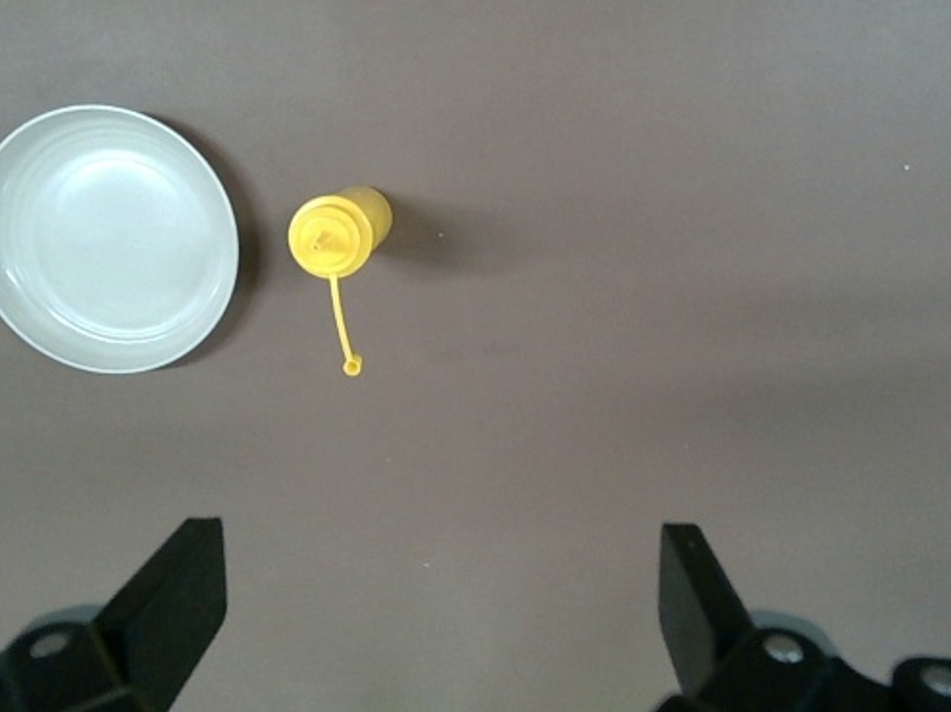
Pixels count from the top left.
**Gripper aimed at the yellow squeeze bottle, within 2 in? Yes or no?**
No

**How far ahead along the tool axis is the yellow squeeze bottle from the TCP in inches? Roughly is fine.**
10

